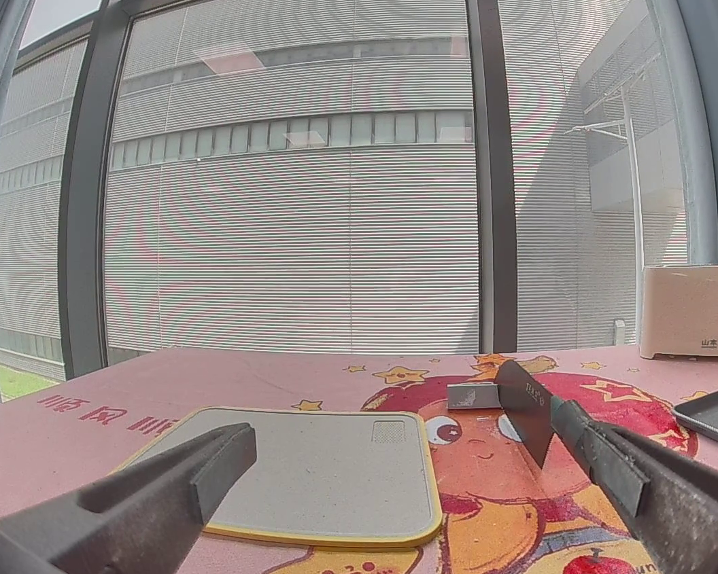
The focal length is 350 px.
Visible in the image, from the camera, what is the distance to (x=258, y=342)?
1.07 metres

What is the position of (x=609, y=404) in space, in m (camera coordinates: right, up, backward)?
(0.291, -0.146, -0.348)

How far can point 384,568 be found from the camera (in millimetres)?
173

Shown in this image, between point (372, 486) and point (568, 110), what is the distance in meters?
1.09

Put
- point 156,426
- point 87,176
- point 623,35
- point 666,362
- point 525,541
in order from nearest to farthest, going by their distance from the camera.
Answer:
1. point 525,541
2. point 156,426
3. point 666,362
4. point 623,35
5. point 87,176

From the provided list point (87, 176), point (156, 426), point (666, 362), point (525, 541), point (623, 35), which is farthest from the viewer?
point (87, 176)

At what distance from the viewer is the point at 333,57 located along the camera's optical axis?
0.98 metres

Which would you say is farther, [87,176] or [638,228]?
[87,176]

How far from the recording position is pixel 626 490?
0.07 m

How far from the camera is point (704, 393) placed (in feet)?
1.00

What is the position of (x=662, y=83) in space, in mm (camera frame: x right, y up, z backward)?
(961, 648, -768)

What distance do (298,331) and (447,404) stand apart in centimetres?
69.4

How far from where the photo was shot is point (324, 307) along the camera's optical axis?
3.369 ft

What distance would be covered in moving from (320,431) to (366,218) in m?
0.72

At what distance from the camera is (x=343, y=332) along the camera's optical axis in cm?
102.3

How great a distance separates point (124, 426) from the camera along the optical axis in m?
0.35

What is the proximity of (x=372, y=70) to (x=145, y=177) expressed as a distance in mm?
846

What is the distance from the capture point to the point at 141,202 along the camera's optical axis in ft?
3.67

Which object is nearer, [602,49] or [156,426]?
[156,426]

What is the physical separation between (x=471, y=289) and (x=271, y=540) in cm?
85.2

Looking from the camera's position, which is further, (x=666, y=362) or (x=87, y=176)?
(x=87, y=176)

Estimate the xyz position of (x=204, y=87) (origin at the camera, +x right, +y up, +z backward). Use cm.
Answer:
(-54.5, 66.6, -106.0)

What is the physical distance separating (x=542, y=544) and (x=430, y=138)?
38.07 inches
